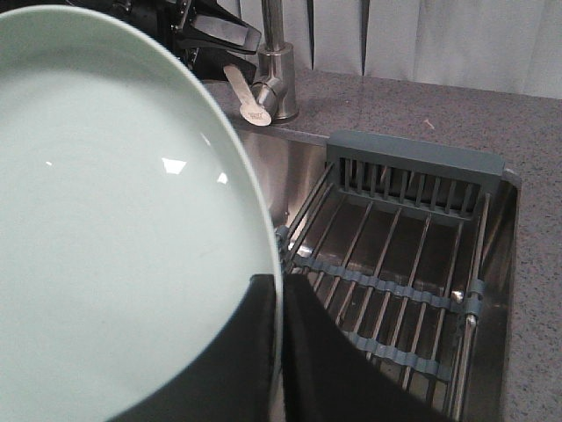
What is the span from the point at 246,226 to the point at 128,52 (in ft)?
0.240

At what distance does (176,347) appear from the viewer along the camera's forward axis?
0.152 m

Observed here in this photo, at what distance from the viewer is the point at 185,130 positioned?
0.158m

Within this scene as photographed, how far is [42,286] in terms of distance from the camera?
0.165 m

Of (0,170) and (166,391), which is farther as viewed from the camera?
(0,170)

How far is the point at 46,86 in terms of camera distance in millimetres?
167

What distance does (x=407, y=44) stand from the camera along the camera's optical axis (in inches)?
23.25

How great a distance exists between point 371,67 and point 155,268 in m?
0.554

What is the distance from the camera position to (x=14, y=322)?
0.544ft

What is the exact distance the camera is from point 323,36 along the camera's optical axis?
2.080ft

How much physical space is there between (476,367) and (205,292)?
25.9 cm

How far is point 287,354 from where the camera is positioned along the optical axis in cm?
9.5

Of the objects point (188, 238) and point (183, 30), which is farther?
point (183, 30)

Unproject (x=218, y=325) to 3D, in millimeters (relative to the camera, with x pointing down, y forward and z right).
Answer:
(44, 148, -21)

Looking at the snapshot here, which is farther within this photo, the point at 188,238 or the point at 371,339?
the point at 371,339

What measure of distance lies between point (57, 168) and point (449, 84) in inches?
21.41

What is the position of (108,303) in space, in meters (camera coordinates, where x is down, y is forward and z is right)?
(0.039, 0.160, -0.063)
